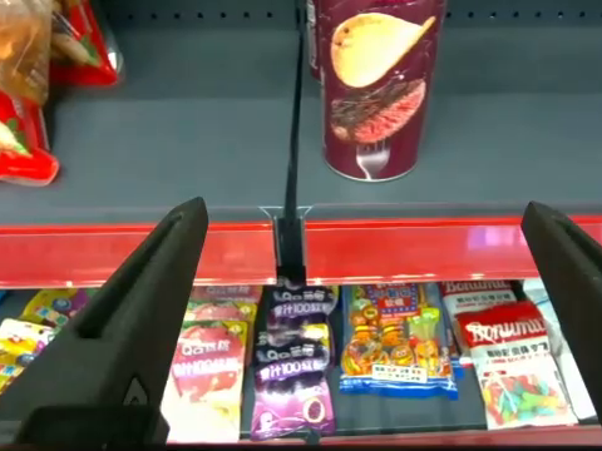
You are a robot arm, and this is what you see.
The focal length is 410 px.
Q: What is the true 3D distance from the surface at <595, 262> to the surface at <399, 429>? A rough figure will do. Answer in a sentence.
A: It's about 52 cm.
Q: What's the z-distance of the surface at <497, 105> from the camera? A rough figure will do. Answer in a sentence.
A: That's 32 cm.
Q: Say the depth of the surface at <386, 236>. A rough figure will do. Tell me briefly.
A: 24 cm or so.
Q: Estimate depth: the surface at <134, 310>. A rough figure will do. Answer in a sentence.
A: The surface at <134, 310> sits about 9 cm away.
Q: What depth does the camera see the surface at <85, 342> at? A rough figure will do. Tell me briefly.
A: 8 cm.
